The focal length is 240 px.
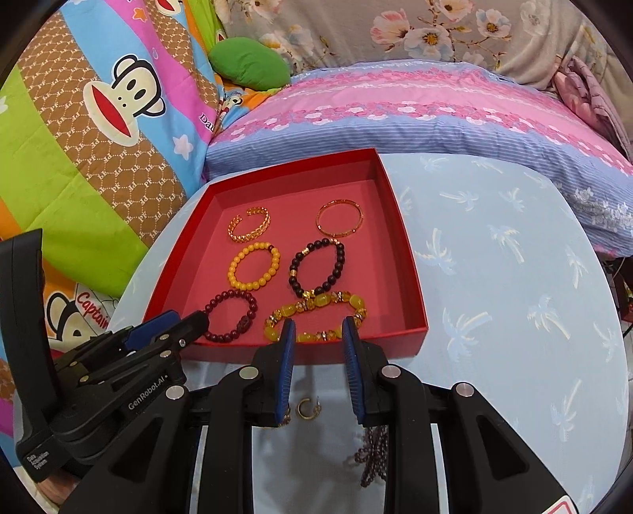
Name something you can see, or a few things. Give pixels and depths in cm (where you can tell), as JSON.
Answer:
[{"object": "pale blue cloth", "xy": [495, 277], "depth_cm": 18.3}, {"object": "small gold earring", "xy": [305, 407], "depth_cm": 16.2}, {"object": "yellow stone bracelet", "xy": [315, 316]}]

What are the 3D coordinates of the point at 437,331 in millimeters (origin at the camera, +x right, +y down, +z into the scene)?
(95, 51, 173)

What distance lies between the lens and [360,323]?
190 millimetres

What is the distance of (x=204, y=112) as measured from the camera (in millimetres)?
491

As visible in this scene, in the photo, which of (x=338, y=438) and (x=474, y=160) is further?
(x=474, y=160)

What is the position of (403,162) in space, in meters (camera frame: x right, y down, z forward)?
(0.127, -0.154, 0.326)

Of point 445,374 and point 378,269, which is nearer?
point 445,374

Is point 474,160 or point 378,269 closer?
point 378,269

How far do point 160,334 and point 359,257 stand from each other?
184mm

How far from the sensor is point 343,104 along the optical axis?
47.5 centimetres

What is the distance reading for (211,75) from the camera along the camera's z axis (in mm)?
545

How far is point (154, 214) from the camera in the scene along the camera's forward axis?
1.204ft

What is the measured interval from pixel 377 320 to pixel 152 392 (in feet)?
0.542

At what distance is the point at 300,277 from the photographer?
0.783ft

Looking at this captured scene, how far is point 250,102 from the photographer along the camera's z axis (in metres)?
0.640

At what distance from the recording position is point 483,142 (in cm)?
30.7

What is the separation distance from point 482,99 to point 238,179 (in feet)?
2.052

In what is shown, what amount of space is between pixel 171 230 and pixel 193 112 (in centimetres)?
31.3
